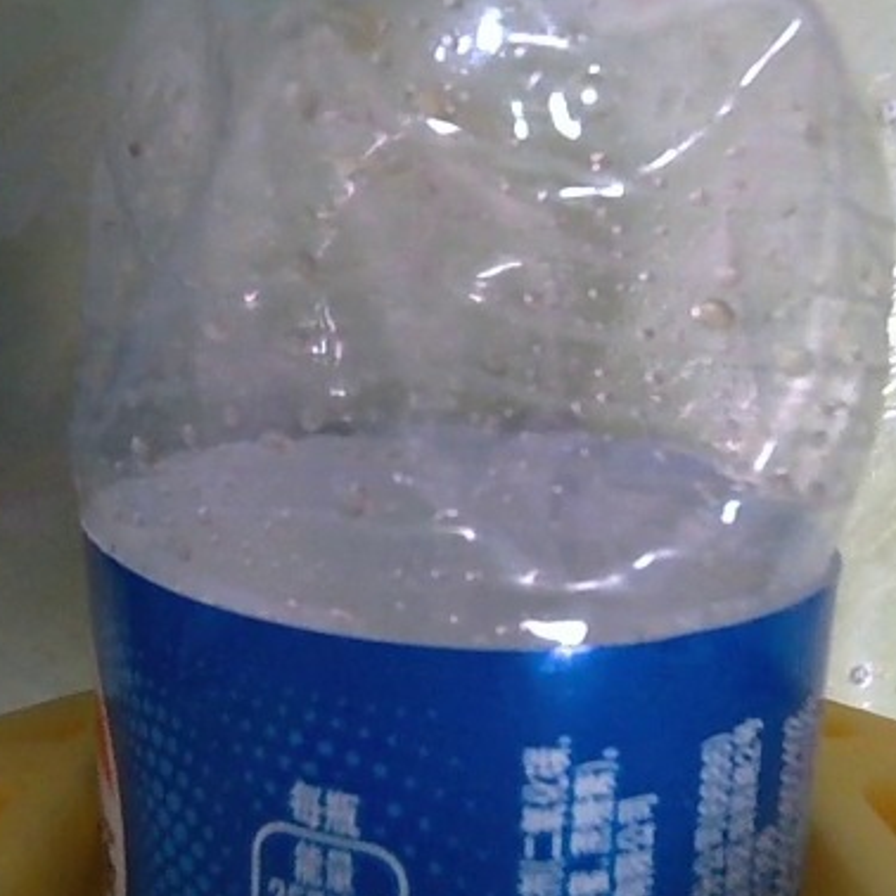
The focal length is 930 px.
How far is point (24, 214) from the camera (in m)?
0.098
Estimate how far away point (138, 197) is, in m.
0.093
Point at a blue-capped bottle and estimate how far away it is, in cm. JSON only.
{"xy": [368, 660], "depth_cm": 5.0}
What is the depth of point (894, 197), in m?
0.100
